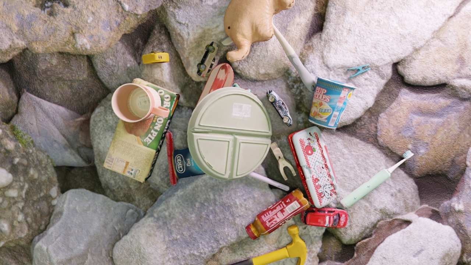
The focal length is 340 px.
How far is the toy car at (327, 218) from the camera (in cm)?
87.9
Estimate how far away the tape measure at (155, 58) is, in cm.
83.4
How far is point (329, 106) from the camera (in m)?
0.773
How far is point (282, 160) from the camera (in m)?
0.853
